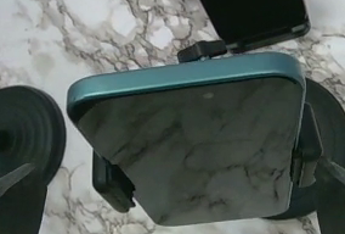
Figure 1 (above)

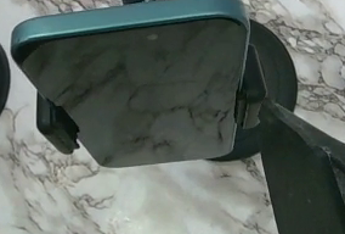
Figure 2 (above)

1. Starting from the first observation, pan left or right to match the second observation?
right
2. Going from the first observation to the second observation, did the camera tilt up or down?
down
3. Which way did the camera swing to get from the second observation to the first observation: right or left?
left
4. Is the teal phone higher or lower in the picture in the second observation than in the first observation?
higher
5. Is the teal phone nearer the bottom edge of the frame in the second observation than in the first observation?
no
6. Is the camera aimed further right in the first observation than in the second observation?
no
